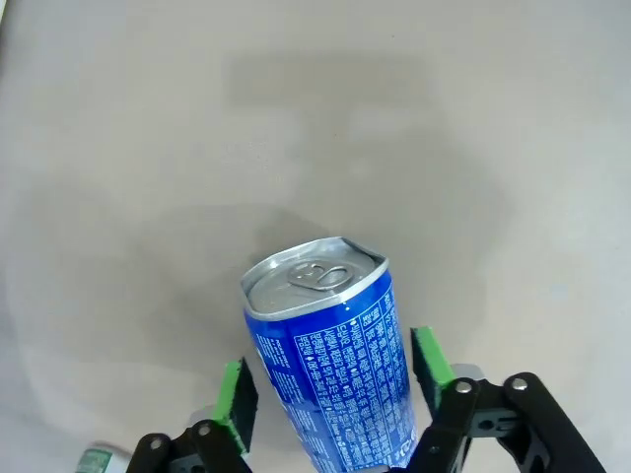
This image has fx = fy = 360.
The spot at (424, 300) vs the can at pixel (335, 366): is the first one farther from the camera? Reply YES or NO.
YES.
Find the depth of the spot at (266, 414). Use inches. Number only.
7
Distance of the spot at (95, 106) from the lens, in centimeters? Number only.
12
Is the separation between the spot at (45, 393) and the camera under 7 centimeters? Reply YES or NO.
NO.
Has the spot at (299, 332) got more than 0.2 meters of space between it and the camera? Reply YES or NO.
NO.
